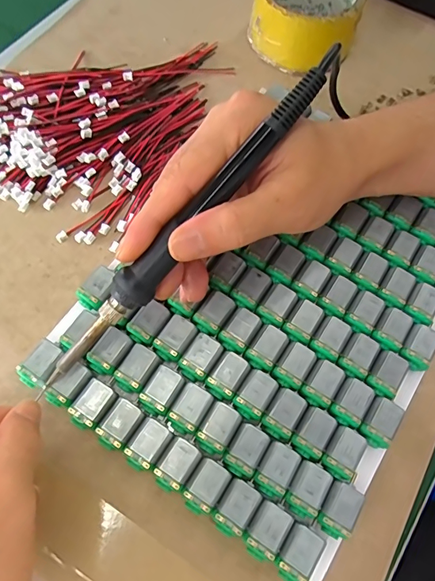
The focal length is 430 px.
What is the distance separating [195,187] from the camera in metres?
0.21

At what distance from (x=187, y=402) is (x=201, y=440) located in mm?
22

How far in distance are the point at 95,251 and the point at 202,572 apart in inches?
7.94

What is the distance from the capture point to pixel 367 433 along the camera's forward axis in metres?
0.24

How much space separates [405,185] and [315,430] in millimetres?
156

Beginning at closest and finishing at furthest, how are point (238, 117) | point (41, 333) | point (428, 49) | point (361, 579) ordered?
point (238, 117) → point (361, 579) → point (41, 333) → point (428, 49)

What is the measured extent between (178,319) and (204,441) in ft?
0.24

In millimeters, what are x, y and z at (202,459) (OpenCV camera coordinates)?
(-8, 93, 235)

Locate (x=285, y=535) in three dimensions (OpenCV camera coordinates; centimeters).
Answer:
(3.5, 12.6, 22.1)

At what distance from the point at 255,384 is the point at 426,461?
0.11 metres

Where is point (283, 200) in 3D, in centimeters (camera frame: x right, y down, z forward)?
(3.2, -4.4, 20.7)

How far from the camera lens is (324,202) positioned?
0.22 metres

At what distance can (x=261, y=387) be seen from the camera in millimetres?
248

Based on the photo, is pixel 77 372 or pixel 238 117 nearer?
pixel 238 117

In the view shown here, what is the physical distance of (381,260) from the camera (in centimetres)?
28.4

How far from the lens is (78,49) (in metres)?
0.35

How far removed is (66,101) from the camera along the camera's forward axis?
0.33 meters

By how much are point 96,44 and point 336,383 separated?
33.2cm

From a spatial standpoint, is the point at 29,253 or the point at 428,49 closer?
the point at 29,253

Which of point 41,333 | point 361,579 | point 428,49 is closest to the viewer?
point 361,579

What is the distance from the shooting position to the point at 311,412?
245 millimetres

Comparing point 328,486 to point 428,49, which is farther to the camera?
point 428,49

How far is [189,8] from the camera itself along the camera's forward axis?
378mm
